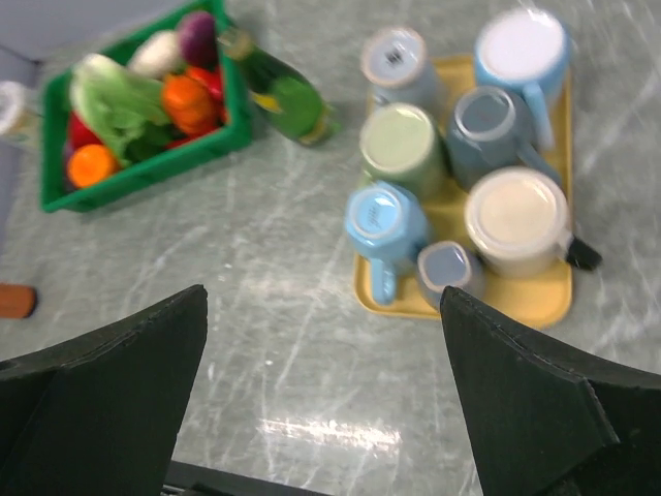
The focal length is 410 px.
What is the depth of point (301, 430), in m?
0.467
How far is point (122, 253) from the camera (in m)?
0.629
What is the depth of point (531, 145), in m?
0.397
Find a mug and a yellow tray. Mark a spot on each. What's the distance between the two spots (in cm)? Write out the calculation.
Mug: at (386, 224), depth ≈ 36.1 cm
Yellow tray: at (538, 300), depth ≈ 40.2 cm
Gap across the image ≈ 17.3 cm
Depth gap = 40.2 - 36.1 = 4.1 cm
Total distance = sqrt(gap across the image^2 + depth gap^2) = sqrt(17.3^2 + 4.1^2) = 17.8 cm
